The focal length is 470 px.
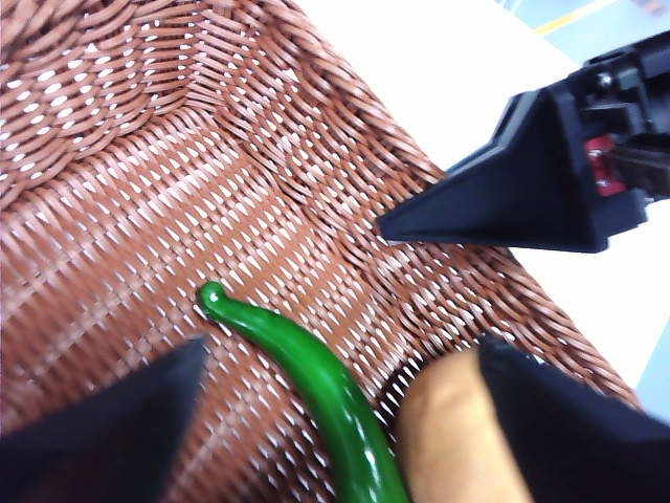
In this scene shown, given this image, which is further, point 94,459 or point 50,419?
point 50,419

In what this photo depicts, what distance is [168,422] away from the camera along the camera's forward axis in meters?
0.100

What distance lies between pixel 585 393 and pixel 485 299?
14.4cm

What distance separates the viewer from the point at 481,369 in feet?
0.408

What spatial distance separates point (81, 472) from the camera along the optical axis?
53mm

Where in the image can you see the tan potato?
(450, 434)

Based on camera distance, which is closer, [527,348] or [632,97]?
[632,97]

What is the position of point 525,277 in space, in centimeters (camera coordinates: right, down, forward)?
(8.6, 1.2, 22.4)

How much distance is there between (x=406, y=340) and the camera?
0.255 metres

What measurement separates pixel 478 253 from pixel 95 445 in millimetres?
193

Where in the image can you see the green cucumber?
(315, 383)

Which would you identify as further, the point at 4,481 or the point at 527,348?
the point at 527,348

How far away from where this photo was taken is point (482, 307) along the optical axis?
236 millimetres

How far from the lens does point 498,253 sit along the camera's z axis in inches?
8.72

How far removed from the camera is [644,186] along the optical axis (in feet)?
0.529

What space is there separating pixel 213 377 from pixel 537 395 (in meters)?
0.146

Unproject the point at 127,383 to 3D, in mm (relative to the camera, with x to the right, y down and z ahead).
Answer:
(-43, 26, 95)

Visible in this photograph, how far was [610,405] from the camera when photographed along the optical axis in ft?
0.288

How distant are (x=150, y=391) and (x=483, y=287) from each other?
0.176m
